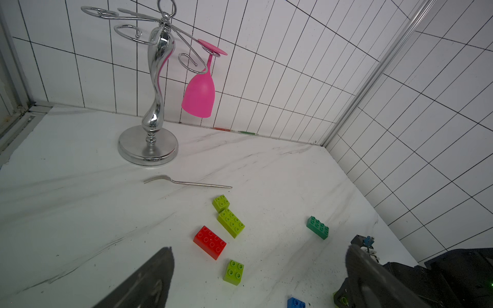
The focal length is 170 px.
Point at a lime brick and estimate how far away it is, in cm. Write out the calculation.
Location: (230, 221)
Edge pixels: (220, 212), (240, 232)
Span in the image = √((240 − 220)² + (232 − 212)²) = 28 px
Physical span ≈ 6.4 cm
Depth = focal length × physical span / span in the image = 170 × 6.4 / 28 = 38.9 cm
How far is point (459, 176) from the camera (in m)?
0.580
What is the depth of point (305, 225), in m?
0.529
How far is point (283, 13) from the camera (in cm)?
53.6
